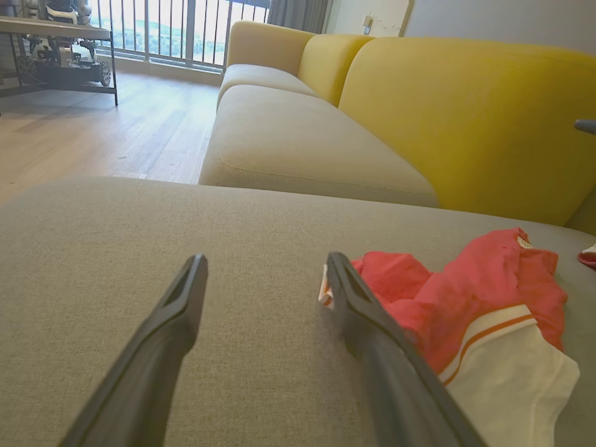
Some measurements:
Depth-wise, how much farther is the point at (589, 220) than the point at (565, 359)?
About 21.0 inches.
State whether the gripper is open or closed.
Open
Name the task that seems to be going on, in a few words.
Picking up a red and white cloth
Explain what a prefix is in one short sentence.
A prefix is a group of letters added to the start of a word to change its meaning.
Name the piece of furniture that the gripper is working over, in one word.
Sofa
